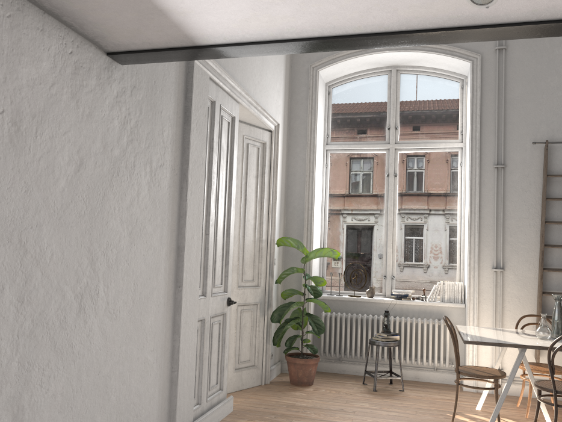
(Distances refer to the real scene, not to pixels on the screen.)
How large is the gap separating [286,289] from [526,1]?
4.42 metres

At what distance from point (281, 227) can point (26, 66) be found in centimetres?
443

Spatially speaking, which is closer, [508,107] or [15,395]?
[15,395]

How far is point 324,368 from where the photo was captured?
260 inches

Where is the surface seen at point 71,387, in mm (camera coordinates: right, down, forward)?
(-1031, 869, 2601)

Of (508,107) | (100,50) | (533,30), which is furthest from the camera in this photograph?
(508,107)

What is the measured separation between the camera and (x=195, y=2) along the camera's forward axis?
2.25 meters

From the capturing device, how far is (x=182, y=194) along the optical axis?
3758mm

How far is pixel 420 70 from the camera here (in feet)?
22.6

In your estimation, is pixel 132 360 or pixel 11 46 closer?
pixel 11 46

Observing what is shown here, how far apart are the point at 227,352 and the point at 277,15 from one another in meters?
3.27

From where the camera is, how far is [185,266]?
3843 mm

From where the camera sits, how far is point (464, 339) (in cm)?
449

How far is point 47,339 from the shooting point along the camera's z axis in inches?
95.4

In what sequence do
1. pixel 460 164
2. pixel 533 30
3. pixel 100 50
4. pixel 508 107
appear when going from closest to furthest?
pixel 533 30, pixel 100 50, pixel 508 107, pixel 460 164

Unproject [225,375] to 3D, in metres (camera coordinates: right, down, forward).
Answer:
(-0.50, 1.47, 4.74)

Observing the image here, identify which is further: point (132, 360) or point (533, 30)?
point (132, 360)

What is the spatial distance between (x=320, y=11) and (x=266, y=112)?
3.38 meters

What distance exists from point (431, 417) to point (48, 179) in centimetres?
400

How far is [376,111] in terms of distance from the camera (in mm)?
6993

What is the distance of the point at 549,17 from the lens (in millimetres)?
2279

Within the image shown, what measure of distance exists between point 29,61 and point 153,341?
1.86 meters

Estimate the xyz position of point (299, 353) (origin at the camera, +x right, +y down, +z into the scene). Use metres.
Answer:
(0.22, 1.65, 6.15)
